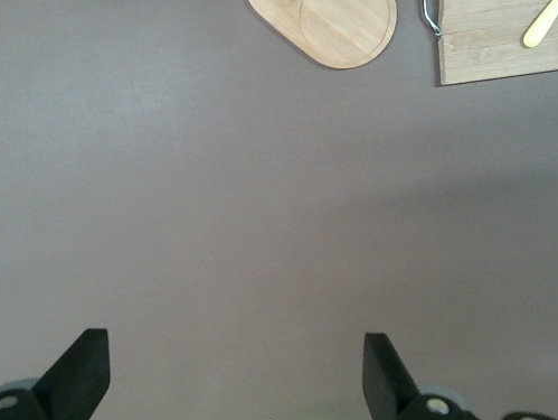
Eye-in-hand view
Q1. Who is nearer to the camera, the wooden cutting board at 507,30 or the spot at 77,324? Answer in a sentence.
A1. Pretty sure it's the wooden cutting board at 507,30.

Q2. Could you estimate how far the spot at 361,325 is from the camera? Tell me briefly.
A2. Maybe 26.7 inches.

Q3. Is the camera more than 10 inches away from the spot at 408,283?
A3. Yes

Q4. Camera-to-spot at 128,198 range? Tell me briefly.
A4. 24.6 inches from the camera.

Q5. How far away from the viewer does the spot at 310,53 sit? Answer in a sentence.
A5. The camera is 22.7 inches from the spot at 310,53.

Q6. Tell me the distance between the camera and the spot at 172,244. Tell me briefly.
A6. Depth: 25.3 inches.

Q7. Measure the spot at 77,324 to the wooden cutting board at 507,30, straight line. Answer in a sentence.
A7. The distance is about 29.4 inches.

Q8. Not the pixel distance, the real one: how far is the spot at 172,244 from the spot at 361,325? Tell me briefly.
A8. About 12.3 inches.

